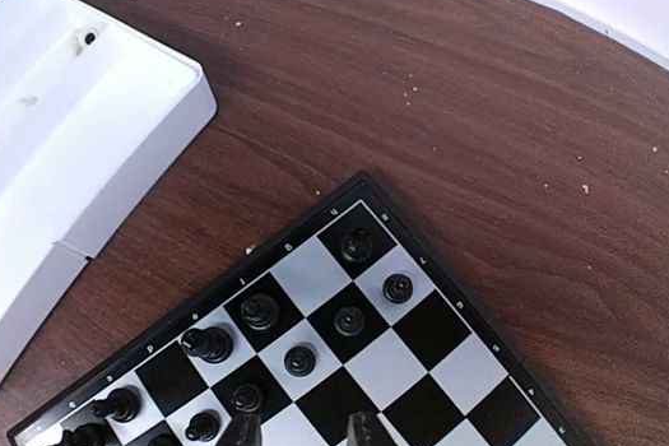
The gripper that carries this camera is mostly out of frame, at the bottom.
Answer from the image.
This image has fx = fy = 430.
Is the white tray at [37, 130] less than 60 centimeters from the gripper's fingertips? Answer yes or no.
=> yes
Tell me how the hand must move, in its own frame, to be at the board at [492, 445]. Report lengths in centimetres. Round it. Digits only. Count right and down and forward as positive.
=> (10, 10, 6)
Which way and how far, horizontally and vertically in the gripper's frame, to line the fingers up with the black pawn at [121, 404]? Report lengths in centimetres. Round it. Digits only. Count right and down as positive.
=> (-9, 9)
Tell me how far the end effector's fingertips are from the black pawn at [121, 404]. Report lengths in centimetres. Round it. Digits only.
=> 15
